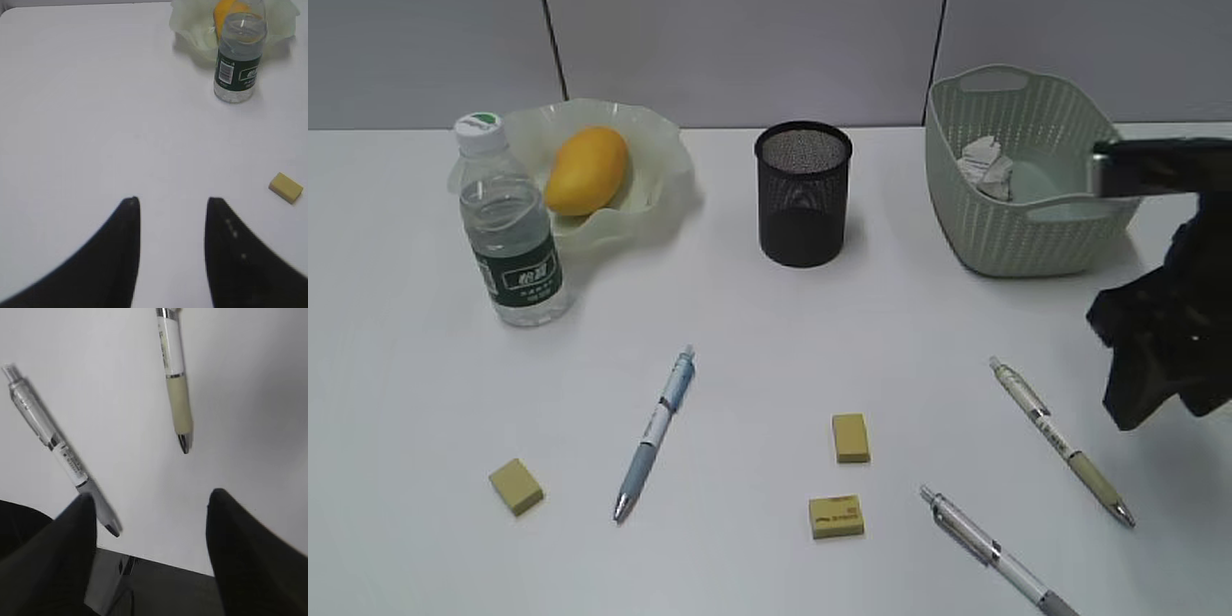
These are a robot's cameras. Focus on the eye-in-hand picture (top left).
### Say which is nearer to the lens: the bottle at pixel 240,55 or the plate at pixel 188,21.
The bottle

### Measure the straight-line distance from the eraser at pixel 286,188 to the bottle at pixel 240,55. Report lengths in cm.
About 17.2 cm

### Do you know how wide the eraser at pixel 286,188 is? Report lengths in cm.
About 2.3 cm

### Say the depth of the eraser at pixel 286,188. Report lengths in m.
About 0.385 m

